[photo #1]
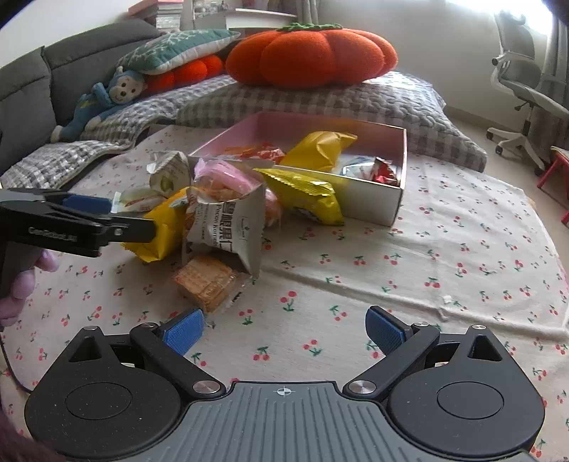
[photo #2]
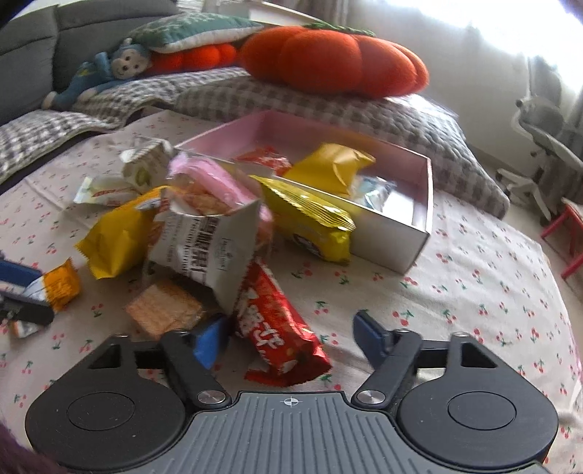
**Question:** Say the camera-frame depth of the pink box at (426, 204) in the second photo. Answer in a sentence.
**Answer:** It's about 22.6 cm away.

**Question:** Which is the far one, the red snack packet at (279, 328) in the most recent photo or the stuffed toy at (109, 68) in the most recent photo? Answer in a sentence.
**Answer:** The stuffed toy is further.

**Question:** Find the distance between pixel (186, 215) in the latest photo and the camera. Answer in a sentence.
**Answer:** It's 15.1 cm away.

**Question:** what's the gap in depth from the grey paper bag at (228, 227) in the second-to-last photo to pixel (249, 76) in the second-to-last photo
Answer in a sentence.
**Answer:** Pixel (249, 76) in the second-to-last photo is 24.4 cm farther back.

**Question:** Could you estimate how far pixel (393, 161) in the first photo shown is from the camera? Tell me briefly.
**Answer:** 35.5 cm.

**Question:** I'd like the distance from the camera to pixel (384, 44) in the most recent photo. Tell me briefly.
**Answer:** 34.2 cm from the camera.

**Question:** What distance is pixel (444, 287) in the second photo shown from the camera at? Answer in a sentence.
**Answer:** Its depth is about 20.7 cm.

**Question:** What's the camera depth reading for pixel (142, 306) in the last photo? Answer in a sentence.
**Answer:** It's about 13.7 cm away.

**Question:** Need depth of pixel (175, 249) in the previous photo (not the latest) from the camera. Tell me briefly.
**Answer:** Estimated at 24.9 cm.

